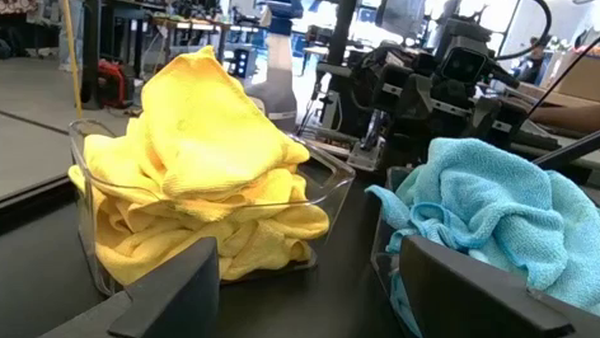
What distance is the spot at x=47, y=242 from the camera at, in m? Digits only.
0.368
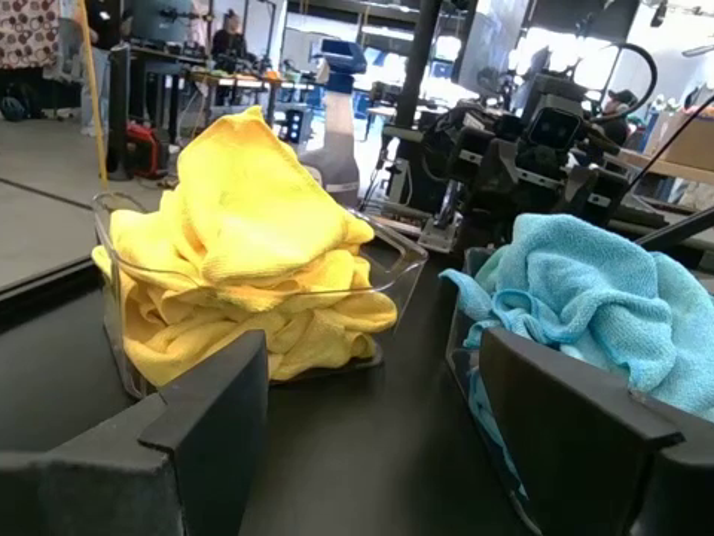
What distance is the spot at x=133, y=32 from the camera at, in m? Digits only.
3.758
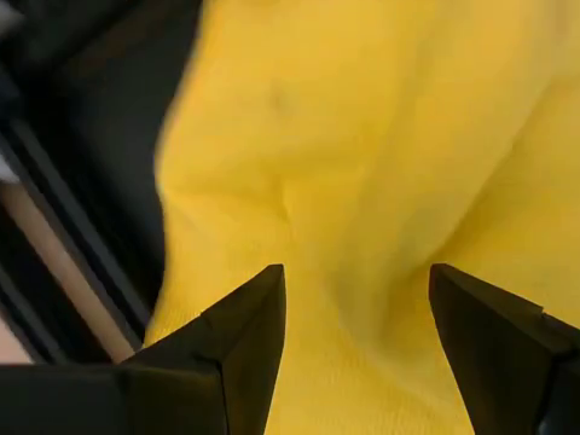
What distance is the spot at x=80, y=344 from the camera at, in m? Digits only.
0.187
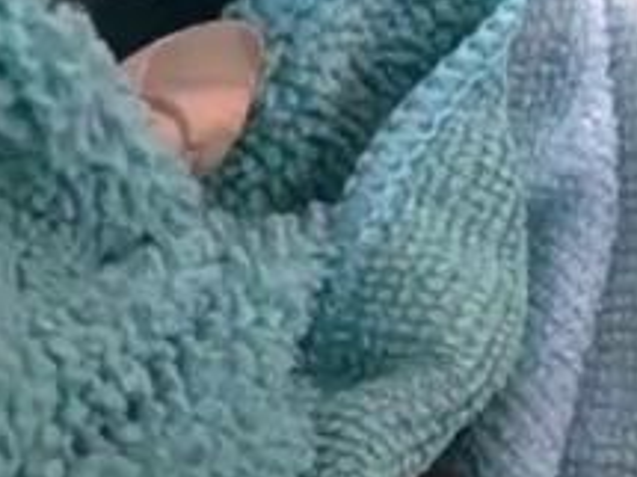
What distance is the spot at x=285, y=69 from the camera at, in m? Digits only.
0.100
